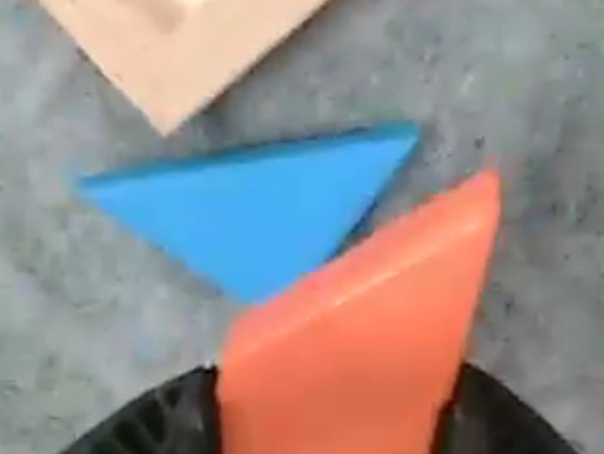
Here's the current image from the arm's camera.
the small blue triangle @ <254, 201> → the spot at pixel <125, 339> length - 3.3 centimeters
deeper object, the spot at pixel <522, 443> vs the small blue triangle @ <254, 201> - The small blue triangle @ <254, 201>
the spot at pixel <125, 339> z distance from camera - 16.4 centimeters
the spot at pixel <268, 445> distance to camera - 12.3 centimeters
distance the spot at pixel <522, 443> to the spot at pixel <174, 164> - 6.5 centimeters
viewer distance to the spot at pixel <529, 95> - 15.4 centimeters
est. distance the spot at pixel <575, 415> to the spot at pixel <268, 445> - 6.9 centimeters
